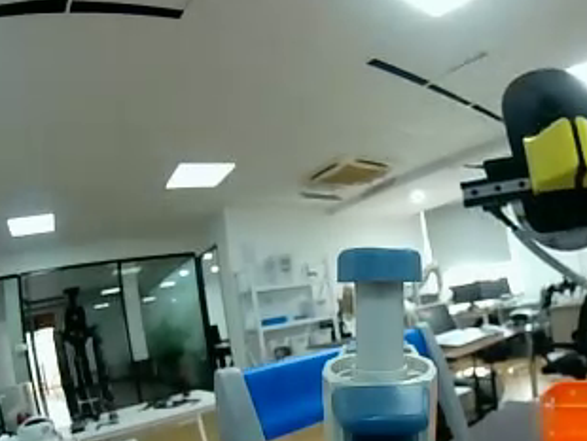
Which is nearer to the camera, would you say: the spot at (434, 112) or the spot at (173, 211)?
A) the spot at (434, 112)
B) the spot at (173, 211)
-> A
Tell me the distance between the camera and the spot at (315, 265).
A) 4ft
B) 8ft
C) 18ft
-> C
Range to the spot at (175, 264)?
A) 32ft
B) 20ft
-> B
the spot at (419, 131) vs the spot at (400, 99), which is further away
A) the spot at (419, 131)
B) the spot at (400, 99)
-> A
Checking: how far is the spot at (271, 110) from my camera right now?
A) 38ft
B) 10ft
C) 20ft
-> B
